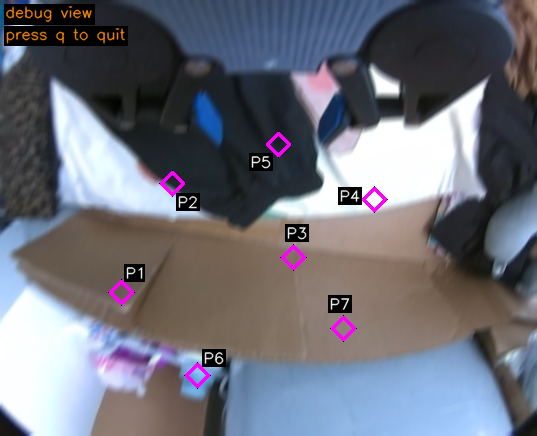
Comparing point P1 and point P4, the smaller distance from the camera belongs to point P1.
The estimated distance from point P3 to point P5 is 8.2in.
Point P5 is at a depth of 12.0in.
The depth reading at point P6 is 10.1in.
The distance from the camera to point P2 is 12.6in.
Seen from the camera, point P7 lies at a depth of 12.5in.
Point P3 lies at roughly 16.7in from the camera.
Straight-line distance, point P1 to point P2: 6.2in.
